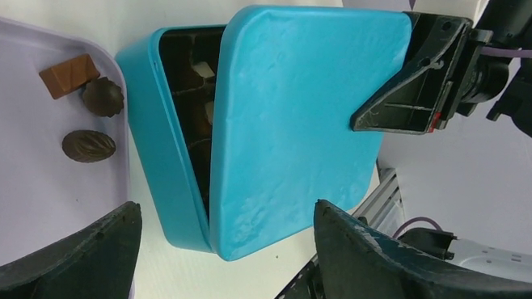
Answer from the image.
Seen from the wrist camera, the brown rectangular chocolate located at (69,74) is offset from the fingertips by 109 mm left.
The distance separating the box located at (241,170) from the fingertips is 88 mm.
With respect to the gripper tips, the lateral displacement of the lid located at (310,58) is 55 mm right.
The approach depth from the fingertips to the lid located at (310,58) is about 119 mm.
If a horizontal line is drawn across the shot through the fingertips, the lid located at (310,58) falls above it.
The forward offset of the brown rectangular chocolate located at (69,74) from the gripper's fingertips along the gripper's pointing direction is 120 mm.
